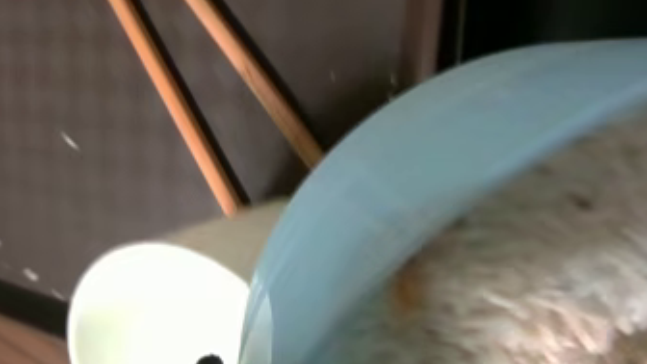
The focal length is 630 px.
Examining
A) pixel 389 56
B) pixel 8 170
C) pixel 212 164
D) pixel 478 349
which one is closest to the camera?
pixel 478 349

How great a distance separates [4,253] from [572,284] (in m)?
0.273

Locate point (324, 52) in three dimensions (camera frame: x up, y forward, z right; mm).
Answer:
(44, 215, 0)

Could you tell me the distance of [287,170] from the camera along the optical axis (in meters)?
0.230

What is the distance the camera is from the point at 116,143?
0.260 m

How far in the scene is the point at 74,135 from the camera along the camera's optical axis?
268 mm

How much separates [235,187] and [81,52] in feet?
0.300

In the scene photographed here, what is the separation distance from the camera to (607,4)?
18.2 cm

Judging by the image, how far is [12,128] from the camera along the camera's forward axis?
0.927ft

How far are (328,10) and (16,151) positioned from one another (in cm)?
17.3

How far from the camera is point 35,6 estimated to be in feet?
0.857

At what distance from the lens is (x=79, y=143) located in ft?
0.878

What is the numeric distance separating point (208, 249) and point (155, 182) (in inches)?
4.21

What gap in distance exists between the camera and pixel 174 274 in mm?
162

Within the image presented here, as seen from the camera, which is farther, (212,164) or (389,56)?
(212,164)

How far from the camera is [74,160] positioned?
0.891ft

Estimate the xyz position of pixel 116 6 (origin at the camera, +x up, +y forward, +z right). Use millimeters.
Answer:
(70, 240, -83)

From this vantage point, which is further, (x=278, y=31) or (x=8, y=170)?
(x=8, y=170)

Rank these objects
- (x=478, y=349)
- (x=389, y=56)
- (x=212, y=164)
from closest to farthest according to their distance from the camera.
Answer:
(x=478, y=349)
(x=389, y=56)
(x=212, y=164)

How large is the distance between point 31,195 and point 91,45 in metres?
0.085

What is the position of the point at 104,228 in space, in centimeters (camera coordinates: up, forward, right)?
(-2.1, 27.3, -9.9)
